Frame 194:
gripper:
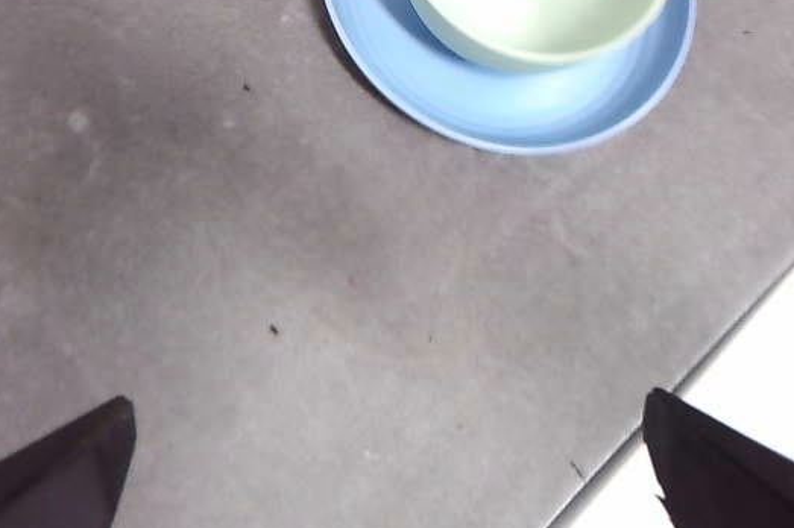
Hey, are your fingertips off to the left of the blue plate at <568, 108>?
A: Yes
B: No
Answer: A
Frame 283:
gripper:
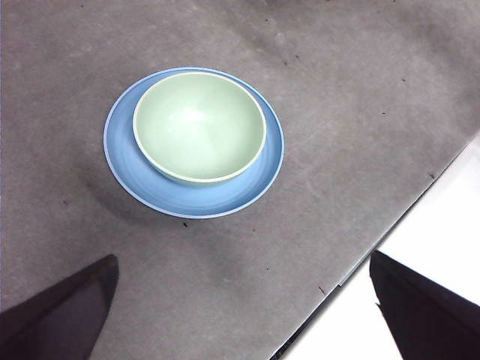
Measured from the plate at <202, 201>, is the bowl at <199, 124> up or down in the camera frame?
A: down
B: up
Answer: B
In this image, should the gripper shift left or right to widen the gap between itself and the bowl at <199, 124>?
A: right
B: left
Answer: A
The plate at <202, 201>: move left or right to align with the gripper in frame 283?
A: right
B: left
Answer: A
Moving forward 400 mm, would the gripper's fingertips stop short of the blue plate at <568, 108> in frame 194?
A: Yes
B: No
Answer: B
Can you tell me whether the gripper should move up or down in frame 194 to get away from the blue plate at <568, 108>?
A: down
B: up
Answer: A
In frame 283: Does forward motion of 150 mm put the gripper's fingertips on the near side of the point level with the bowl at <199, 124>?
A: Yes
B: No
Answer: A
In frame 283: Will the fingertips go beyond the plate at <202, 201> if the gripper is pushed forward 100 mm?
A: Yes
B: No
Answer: B
